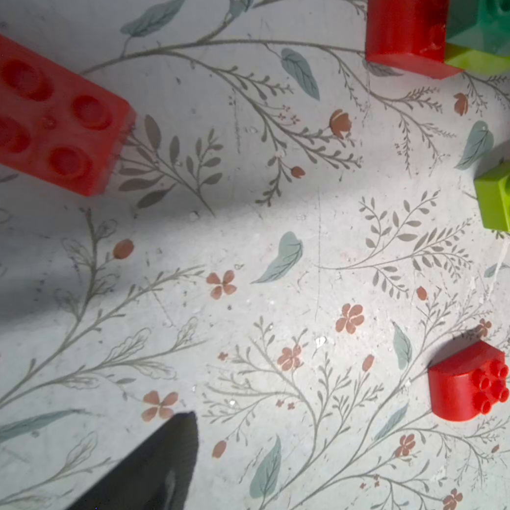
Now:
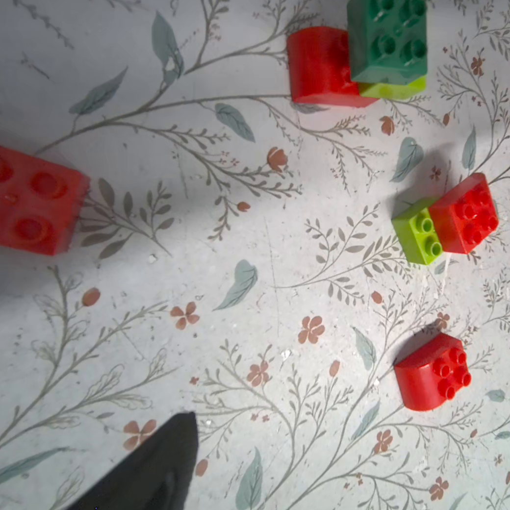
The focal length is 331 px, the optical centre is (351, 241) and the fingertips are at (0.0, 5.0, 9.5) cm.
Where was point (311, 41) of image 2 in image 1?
out of view
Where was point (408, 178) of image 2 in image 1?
[474, 167]
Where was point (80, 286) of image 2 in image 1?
[113, 235]
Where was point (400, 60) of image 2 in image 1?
out of view
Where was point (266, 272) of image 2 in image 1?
[311, 249]
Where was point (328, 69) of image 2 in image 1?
[413, 26]
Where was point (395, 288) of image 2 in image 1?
[442, 285]
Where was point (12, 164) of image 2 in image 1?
[53, 80]
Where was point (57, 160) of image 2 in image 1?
[104, 85]
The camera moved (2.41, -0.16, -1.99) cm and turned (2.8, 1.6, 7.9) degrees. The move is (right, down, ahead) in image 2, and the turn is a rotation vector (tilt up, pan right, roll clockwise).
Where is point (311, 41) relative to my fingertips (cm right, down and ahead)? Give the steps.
In image 1: out of view, so can't triangulate
Depth by eye ≈ 16.8 cm
Right of the camera ≈ -2.1 cm
Down from the camera ≈ -9.6 cm
From the fingertips = (right, down, depth) - fingertips = (-2.1, -9.6, 16.8) - (0.0, 5.0, 9.5) = (-2.1, -14.6, 7.3) cm
Would closing now pinch that exact spot? no
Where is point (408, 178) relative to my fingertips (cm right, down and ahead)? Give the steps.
In image 1: (474, 167)
Lens distortion: small
With the camera's turn undone = (474, 167) rotated by (-2.8, -1.6, -7.9) degrees = (452, 169)
Parallax in x = 452 - 408 = 44 px
Pixels from centre = 452 - 351 = 101 px
Depth = (focal length * move right - pixels from centre * move ahead) / parallax = (331 * 2.41 - 101 * (-1.99)) / 44 = (797.71 - (-200.99)) / 44 = 998.7 / 44 = 22.7 cm
Right of the camera ≈ 3.9 cm
Down from the camera ≈ -4.1 cm
From the fingertips = (right, down, depth) - fingertips = (3.9, -4.1, 22.7) - (0.0, 5.0, 9.5) = (3.9, -9.1, 13.2) cm
Would closing now pinch that exact spot? no
